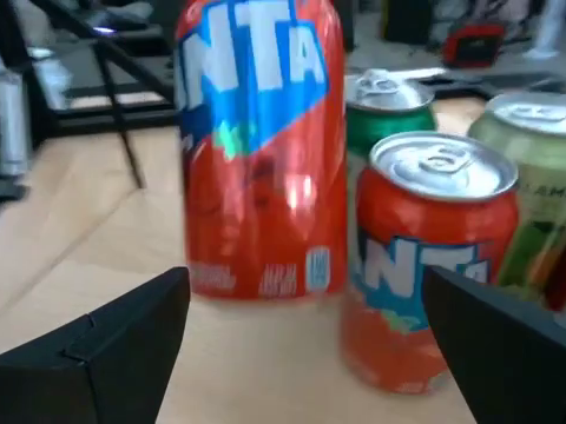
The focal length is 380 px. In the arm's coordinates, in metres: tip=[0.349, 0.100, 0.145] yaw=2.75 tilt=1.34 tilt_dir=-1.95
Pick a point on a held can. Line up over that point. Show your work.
Held can: pixel (258, 153)
Where the gripper would land: below the picture
Offset right in the picture: about -0.015 m
Offset up in the picture: about 0.041 m
Picture right, in the arm's axes = (cos(yaw), sin(yaw)) = (cos(2.75), sin(2.75)) = (-0.924, 0.382)
Picture up, in the arm's axes = (-sin(yaw), cos(yaw)) = (-0.382, -0.924)
Move = offset right * picture right + offset up * picture up = -0.015 * (-0.924, 0.382) + 0.041 * (-0.382, -0.924) = (-0.002, -0.044) m
New position = tip + move = (0.349, 0.100) + (-0.002, -0.044) = (0.347, 0.056) m
Distance to move = sqrt((-0.002)^2 + (-0.044)^2) = 0.044 m
Already lined up (within 0.02 m)? 0.044 >= 0.02, so no
